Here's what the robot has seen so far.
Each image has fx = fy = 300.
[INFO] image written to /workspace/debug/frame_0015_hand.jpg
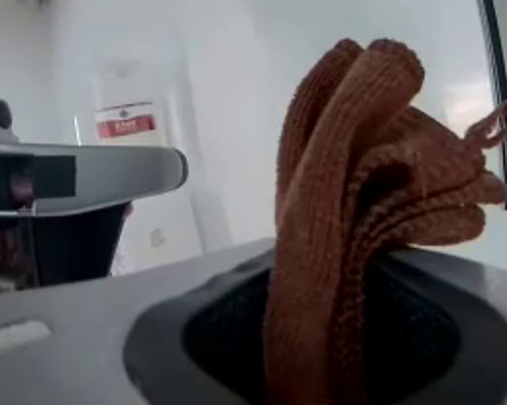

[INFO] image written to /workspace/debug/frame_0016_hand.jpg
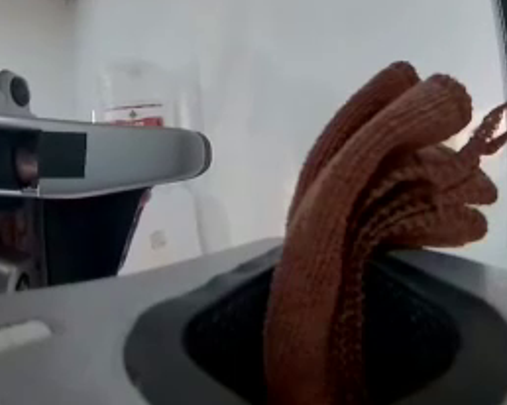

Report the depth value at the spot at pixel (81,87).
282.8 centimeters.

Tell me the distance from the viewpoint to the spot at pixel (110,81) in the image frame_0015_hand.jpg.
99.9 centimeters.

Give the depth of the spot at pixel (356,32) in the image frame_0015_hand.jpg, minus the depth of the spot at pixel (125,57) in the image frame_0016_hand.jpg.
-109.7 centimeters.

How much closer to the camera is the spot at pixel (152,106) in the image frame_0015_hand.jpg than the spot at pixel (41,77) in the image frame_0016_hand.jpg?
200.4 centimeters.

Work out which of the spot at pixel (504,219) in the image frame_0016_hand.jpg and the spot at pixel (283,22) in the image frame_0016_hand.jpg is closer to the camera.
The spot at pixel (504,219) in the image frame_0016_hand.jpg.

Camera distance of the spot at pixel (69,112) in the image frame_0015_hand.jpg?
258.6 centimeters.

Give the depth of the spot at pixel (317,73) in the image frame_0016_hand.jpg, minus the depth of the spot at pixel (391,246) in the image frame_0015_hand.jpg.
53.7 centimeters.

